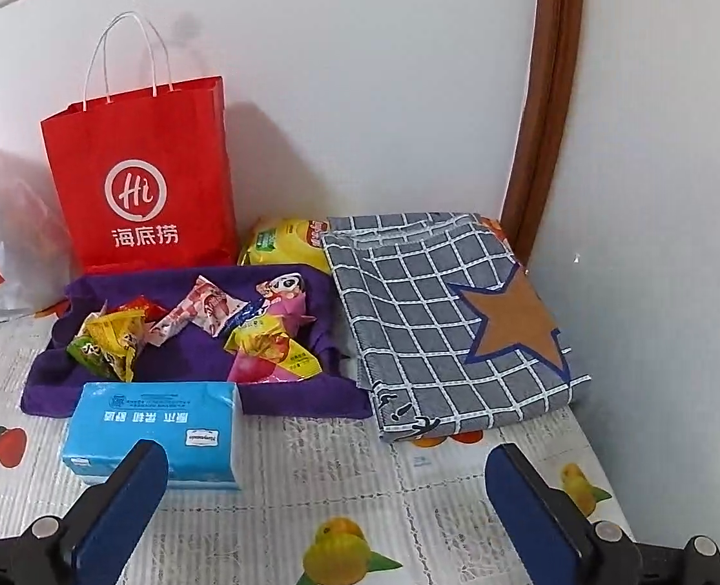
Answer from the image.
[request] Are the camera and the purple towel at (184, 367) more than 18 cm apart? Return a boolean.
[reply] True
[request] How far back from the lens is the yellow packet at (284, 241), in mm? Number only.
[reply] 546
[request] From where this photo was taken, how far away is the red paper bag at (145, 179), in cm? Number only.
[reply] 41.5
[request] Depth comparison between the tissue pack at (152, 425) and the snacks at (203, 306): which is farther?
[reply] snacks
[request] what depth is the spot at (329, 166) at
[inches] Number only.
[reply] 23.0
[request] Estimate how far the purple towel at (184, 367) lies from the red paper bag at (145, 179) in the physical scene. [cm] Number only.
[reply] 23.0
